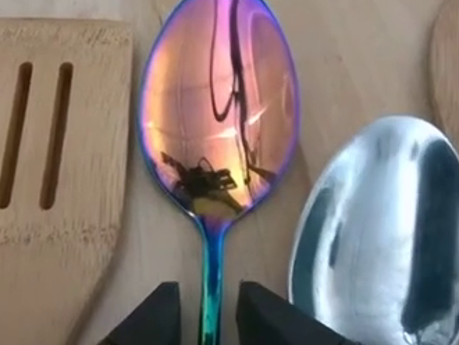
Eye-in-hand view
If a laser dot intended for the iridescent pink spoon seen at (217,103) fell on the silver spoon seen at (392,242), would the dot be off to the right or left of where it should be?
Options: right | left
Answer: right
Suppose the iridescent pink spoon seen at (217,103) and the silver spoon seen at (392,242) swapped spots. In the image, which side of the silver spoon seen at (392,242) would the iridescent pink spoon seen at (217,103) then be on: left or right?
Options: right | left
Answer: right
